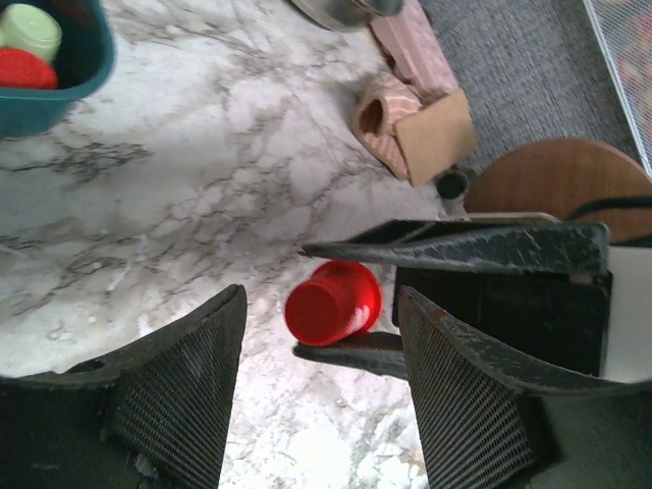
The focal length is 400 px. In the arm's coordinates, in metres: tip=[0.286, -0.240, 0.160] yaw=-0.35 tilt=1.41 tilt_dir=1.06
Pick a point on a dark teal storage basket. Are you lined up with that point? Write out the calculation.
Dark teal storage basket: at (31, 112)
Going straight down, the gripper lands at: (308, 293)
Error right in the picture ~ -0.099 m
Error up in the picture ~ 0.107 m
Picture right, in the arm's axes = (cos(yaw), sin(yaw)) = (cos(-0.35), sin(-0.35)) = (0.939, -0.343)
Picture up, in the arm's axes = (-sin(yaw), cos(yaw)) = (0.343, 0.939)
Move = error right * picture right + error up * picture up = -0.099 * (0.939, -0.343) + 0.107 * (0.343, 0.939) = (-0.056, 0.134) m
New position = tip + move = (0.286, -0.240) + (-0.056, 0.134) = (0.230, -0.106) m
Length of the move = sqrt((-0.056)**2 + 0.134**2) = 0.145 m
Lined up (within 0.02 m)? 0.145 >= 0.02, so no
